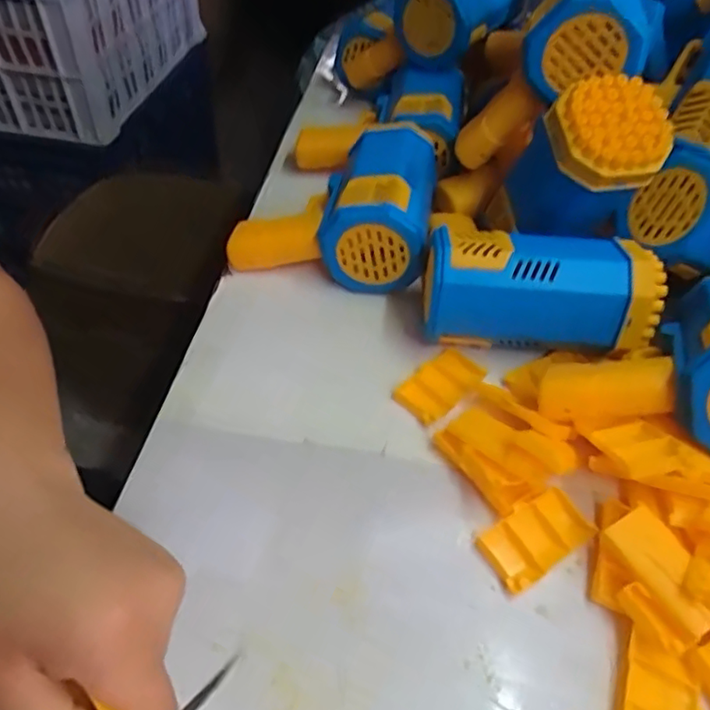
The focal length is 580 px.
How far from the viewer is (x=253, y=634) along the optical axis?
0.960 ft

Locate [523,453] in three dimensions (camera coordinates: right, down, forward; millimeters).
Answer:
(98, 57, 339)

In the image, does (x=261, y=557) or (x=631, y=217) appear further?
(x=631, y=217)

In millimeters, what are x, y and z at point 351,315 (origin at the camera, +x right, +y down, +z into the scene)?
(-2, -31, 452)

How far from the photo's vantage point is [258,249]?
18.71 inches

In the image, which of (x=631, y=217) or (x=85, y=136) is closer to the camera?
(x=631, y=217)

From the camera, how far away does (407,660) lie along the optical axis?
0.290 m

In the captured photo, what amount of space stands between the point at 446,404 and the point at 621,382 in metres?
0.108

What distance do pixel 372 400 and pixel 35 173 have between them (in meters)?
1.202

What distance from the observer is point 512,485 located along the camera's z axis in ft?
1.097

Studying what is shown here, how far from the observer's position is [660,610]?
0.294 m

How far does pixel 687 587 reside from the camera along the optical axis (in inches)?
11.48

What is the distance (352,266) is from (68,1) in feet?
2.825

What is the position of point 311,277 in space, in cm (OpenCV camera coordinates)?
(-3.5, -6.2, 47.2)

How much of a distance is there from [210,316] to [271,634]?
0.741ft

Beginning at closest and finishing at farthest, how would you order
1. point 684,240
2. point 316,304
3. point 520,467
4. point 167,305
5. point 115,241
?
point 520,467, point 684,240, point 316,304, point 167,305, point 115,241

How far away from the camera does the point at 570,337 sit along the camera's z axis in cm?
40.4

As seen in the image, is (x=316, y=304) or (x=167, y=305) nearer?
(x=316, y=304)

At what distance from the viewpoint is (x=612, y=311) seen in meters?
0.383

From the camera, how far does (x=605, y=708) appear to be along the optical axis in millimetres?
279

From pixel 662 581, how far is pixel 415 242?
0.848 feet

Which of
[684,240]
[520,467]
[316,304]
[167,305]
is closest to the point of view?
[520,467]

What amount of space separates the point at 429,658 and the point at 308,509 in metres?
0.103
